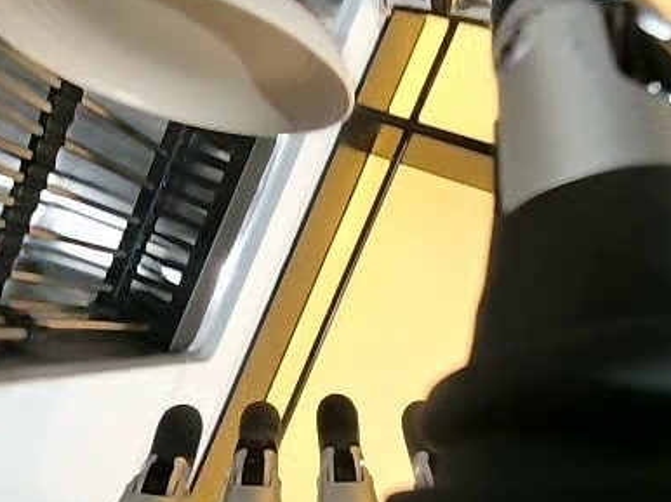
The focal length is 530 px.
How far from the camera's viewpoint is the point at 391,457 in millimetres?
497

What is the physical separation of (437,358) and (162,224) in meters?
0.276

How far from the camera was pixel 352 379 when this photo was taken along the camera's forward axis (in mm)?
517

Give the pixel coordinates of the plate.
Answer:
[159, 25]

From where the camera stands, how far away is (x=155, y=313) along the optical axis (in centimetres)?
43.0

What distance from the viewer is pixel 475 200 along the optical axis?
1.703 ft

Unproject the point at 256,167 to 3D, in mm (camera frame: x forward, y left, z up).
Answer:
(440, 65, 68)

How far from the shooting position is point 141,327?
0.420 metres

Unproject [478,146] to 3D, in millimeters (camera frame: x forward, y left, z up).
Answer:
(524, -134, 97)

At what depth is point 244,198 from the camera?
1.444 ft

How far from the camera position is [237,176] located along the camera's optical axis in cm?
43.9

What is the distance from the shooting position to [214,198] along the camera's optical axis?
17.21 inches
